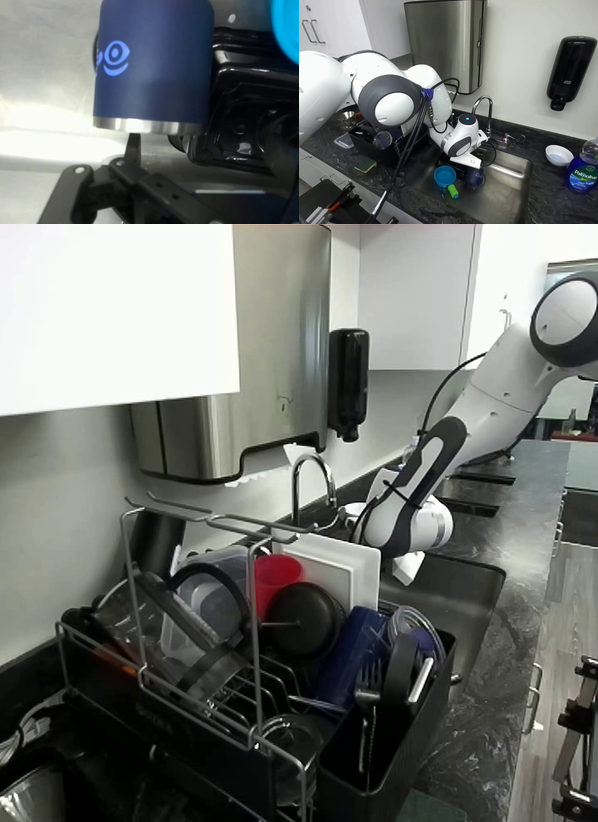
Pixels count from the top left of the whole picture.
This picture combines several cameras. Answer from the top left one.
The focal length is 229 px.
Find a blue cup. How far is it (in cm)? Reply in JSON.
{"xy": [155, 71], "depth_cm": 13.9}
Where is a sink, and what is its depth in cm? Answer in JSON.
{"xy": [37, 84], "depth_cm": 23.7}
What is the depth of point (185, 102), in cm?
14.7
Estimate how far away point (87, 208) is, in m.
0.109
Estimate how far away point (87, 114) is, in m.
0.257
